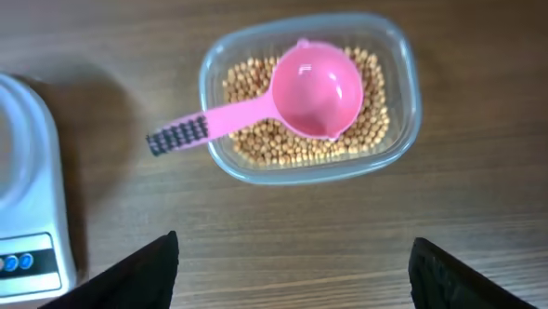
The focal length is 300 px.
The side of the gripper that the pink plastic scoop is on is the right.
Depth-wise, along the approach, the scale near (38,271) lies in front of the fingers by 12.5 centimeters.
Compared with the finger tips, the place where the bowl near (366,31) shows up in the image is higher.
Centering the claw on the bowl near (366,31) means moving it 5.4 centimeters to the right and 5.2 centimeters up.
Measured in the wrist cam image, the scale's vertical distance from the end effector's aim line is 15.0 centimeters down.
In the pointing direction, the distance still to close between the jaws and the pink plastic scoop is 18.2 centimeters.
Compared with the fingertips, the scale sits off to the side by 23.5 centimeters to the left.
